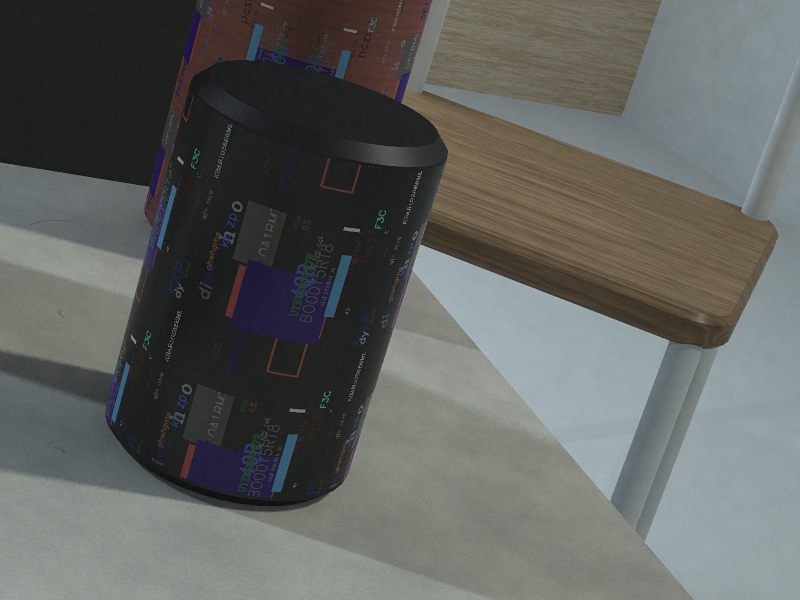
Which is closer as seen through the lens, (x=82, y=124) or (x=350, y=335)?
(x=350, y=335)

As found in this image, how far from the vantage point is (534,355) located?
264.0 cm

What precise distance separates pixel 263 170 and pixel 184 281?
4.1 centimetres

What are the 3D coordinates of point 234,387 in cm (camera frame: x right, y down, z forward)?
(-4.5, 2.4, 49.5)

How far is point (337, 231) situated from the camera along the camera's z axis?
0.48 m

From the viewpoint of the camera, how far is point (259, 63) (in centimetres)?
52.5

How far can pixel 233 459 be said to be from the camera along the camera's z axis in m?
0.50

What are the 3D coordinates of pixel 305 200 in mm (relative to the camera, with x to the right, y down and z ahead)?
(-25, -26, 476)

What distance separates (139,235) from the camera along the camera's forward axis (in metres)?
0.69

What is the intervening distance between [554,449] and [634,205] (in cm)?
113.7

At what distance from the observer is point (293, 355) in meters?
0.49

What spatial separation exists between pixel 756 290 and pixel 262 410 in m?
2.88

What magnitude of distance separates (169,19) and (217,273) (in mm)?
637

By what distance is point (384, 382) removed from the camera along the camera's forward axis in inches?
24.63

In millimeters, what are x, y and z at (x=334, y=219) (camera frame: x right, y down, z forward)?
(-17, -21, 480)

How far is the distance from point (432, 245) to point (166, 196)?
40.14 inches

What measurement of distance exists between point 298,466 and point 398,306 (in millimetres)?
53

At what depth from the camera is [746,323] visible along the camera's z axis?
309.1 centimetres

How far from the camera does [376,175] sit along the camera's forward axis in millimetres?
479
